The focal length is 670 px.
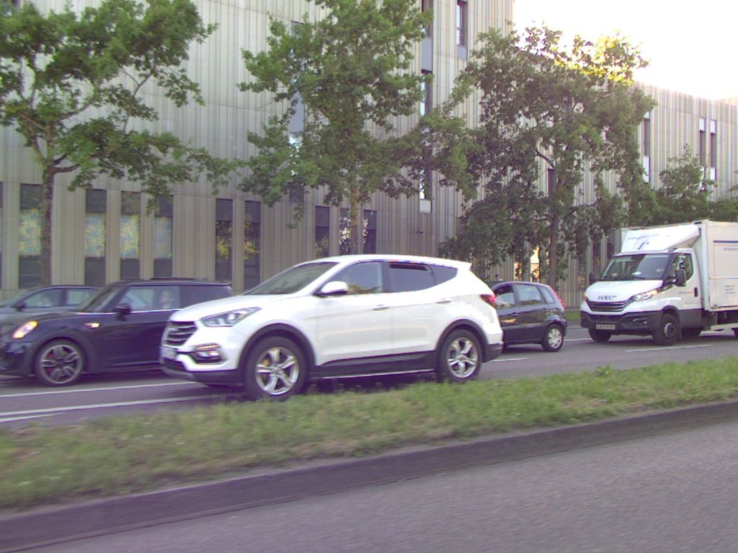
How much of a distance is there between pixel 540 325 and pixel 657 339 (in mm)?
3457

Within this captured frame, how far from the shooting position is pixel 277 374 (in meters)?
7.31

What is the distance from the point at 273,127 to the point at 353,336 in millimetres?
17219

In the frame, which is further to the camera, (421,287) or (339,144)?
(339,144)

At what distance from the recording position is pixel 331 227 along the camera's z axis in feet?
99.9

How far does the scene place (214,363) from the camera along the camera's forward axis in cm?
699

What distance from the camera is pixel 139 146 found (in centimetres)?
2177

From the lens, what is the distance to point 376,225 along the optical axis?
31965 mm

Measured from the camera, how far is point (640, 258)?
17.9 metres

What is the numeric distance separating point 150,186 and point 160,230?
17.8ft

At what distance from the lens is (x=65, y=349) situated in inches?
344

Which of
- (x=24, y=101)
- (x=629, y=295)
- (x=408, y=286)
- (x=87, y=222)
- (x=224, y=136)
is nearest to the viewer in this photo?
(x=408, y=286)

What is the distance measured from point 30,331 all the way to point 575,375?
6.88m

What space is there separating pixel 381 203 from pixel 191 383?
24.5 meters

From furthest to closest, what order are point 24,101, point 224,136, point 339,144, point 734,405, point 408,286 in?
1. point 224,136
2. point 339,144
3. point 24,101
4. point 408,286
5. point 734,405

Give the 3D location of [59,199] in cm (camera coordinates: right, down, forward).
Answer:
(-1141, -270, 2380)

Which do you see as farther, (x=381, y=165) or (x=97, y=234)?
(x=97, y=234)

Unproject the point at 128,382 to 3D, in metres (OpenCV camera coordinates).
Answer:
(-3.07, 1.30, 8.33)

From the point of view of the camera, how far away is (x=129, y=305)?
9295 millimetres

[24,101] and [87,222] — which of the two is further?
[87,222]

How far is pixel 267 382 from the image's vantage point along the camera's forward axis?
23.6 ft

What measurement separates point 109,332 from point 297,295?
3.27 m

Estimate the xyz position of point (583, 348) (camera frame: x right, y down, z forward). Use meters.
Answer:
(4.15, 1.35, 13.28)
